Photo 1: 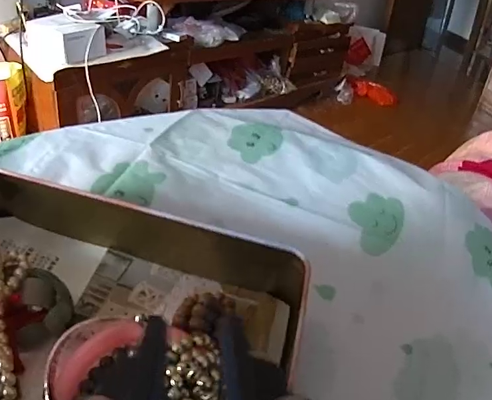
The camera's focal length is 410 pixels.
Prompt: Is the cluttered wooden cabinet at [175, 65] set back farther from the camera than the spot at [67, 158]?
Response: yes

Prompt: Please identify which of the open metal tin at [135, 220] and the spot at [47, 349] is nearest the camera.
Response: the spot at [47, 349]

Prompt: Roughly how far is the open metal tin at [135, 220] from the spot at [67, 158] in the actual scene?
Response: about 12 cm

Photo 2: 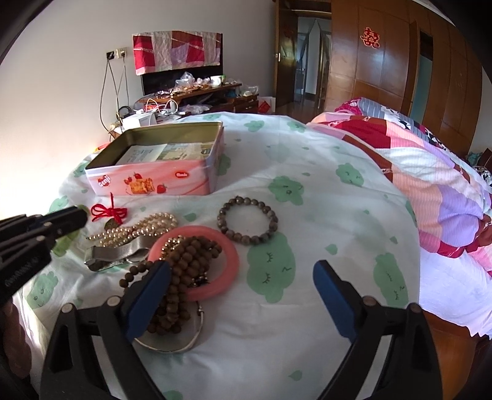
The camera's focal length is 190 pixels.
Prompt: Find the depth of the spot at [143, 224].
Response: about 18 cm

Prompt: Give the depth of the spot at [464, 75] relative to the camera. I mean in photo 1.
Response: about 327 cm

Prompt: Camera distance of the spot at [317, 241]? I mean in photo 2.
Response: about 17 cm

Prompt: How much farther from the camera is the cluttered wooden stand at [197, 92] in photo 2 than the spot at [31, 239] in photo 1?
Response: 92 cm

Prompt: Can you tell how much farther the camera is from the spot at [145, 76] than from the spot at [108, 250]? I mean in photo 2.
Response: about 86 cm

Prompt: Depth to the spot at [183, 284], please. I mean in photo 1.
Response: about 22 cm

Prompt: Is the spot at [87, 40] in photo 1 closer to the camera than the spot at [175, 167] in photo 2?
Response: no

